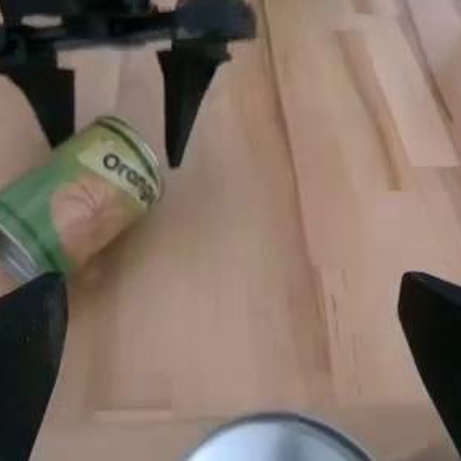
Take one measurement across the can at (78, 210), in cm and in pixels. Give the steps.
Real size ≈ 5.6 cm
Endpoints: (45, 165), (104, 245)
Size in the image = √((104 - 45)² + (245 - 165)²) = 99 px
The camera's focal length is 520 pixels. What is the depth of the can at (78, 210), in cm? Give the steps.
Depth = focal length × real size / size in the image = 520 × 5.6 / 99 = 29.4 cm
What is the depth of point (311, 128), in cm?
42.1
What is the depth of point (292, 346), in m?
0.308
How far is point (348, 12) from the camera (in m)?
0.529
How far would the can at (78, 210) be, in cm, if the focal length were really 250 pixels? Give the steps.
Depth = focal length × real size / size in the image = 250 × 5.6 / 99 = 14.1 cm
